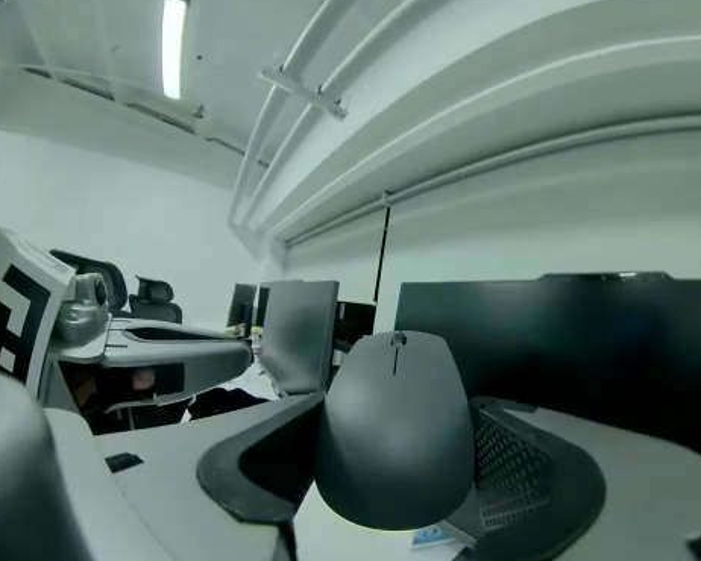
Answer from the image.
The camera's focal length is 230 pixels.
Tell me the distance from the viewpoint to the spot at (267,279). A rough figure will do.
That's 2.5 meters.
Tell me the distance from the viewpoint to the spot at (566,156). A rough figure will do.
That's 0.5 meters.
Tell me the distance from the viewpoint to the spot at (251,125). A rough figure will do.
That's 2.5 meters.
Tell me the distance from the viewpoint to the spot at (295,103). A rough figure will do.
That's 2.1 meters.
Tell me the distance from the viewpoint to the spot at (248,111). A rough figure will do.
That's 2.3 meters.
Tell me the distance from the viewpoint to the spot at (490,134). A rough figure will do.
That's 0.6 meters.
